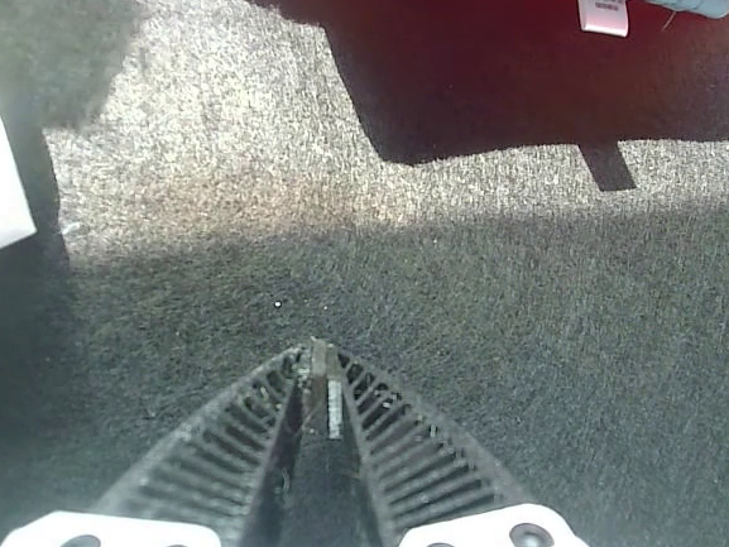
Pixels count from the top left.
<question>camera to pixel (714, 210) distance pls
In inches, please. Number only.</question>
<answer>7.7</answer>
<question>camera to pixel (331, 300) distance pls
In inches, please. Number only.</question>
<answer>6.2</answer>
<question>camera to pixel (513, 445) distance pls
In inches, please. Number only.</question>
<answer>6.5</answer>
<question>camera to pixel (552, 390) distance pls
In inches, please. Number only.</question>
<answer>6.7</answer>
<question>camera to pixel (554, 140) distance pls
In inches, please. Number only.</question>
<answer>7.3</answer>
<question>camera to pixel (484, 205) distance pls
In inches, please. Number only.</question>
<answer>6.9</answer>
